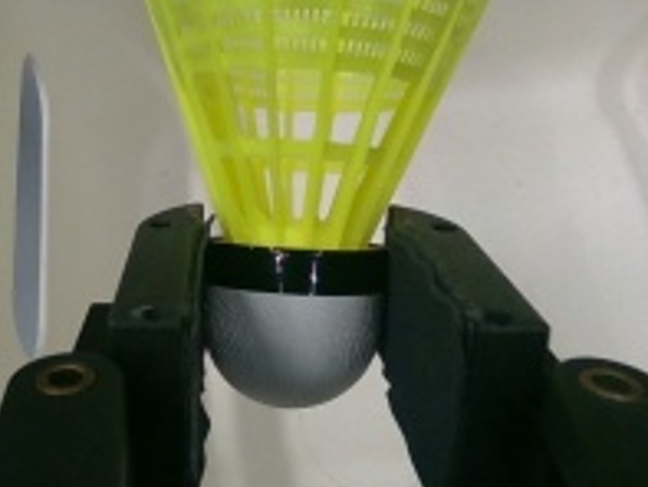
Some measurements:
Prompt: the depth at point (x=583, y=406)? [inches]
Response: 2.7

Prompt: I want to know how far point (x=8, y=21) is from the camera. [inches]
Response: 6.6

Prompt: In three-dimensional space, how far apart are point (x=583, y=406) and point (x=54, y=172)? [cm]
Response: 16.4

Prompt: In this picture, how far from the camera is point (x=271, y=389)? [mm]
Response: 93

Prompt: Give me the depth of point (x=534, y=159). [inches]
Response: 11.9

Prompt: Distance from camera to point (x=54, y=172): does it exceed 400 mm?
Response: no

